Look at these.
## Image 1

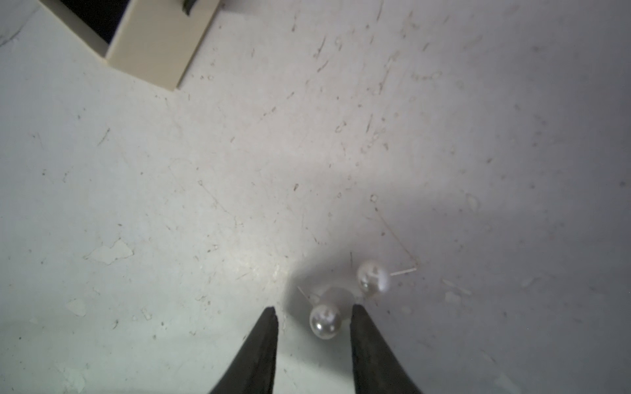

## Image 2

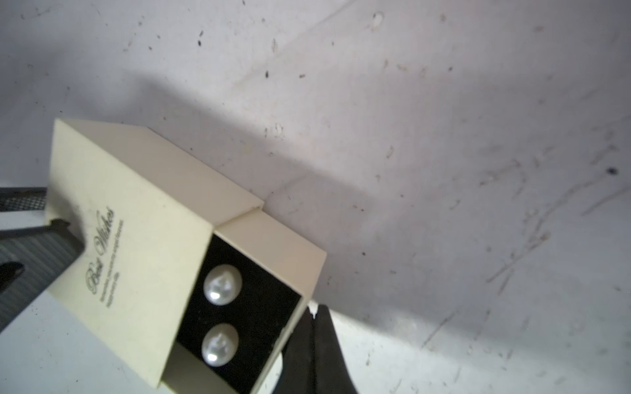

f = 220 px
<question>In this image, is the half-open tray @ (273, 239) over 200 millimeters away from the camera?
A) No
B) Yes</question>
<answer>A</answer>
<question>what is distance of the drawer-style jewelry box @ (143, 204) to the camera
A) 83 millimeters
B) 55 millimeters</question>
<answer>A</answer>
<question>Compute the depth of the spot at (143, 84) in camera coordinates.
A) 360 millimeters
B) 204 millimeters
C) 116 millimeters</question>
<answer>C</answer>
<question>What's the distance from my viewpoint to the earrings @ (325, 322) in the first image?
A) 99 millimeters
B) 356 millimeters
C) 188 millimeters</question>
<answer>A</answer>
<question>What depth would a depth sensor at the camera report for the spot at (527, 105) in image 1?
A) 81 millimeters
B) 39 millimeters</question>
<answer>A</answer>
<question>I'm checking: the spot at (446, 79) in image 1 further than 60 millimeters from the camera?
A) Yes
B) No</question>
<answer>A</answer>
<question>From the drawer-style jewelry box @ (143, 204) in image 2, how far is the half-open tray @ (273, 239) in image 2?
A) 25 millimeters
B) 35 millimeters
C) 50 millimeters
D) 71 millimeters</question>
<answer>C</answer>
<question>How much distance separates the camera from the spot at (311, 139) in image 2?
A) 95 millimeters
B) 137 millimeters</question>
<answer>A</answer>
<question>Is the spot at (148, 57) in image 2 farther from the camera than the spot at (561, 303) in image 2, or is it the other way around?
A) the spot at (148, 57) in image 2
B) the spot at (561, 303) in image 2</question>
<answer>A</answer>
